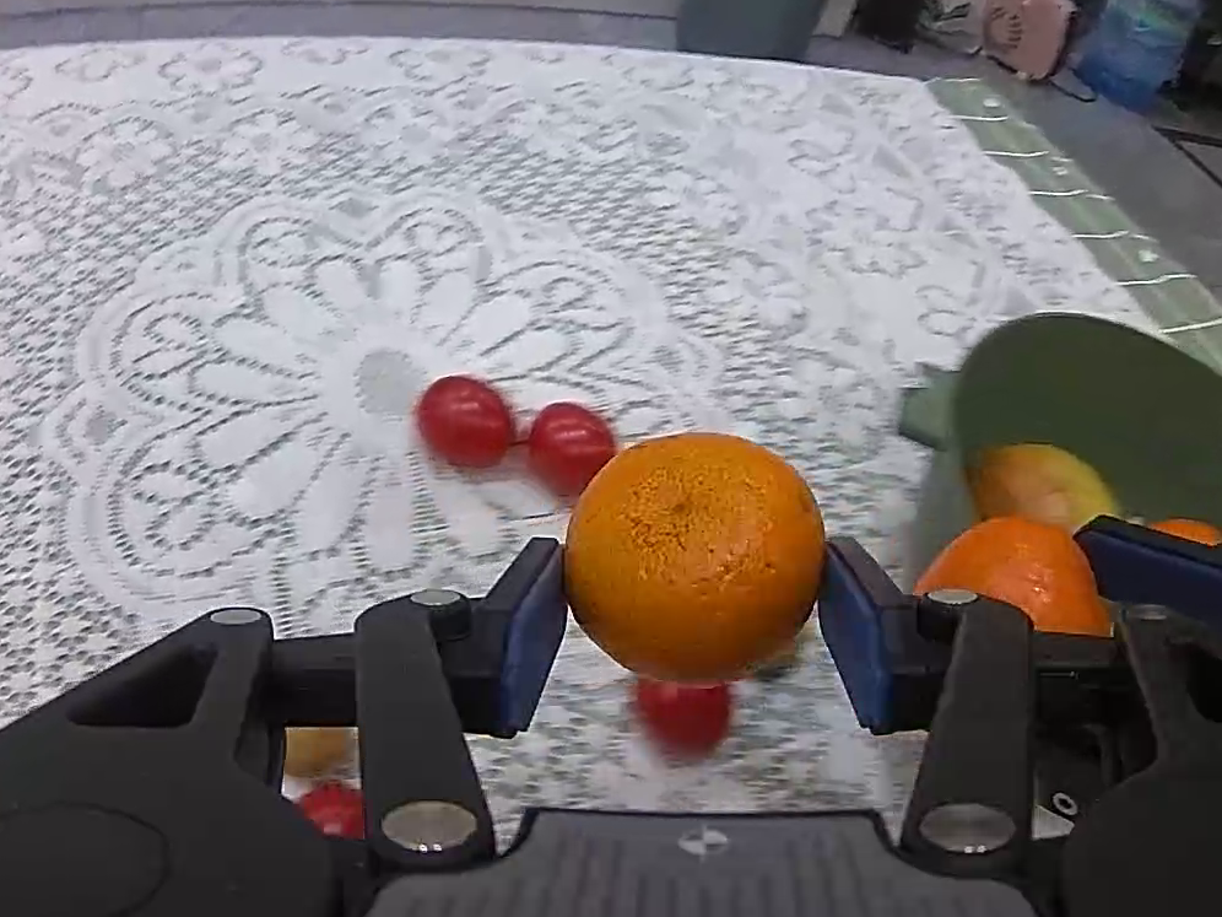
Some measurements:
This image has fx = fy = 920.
the big round orange at [693, 539] camera depth ... 13.7 centimeters
breadth of the big round orange at [693, 539] ... 4.1 centimeters
depth of the big yellow-green fruit at [1048, 484] ... 29.3 centimeters
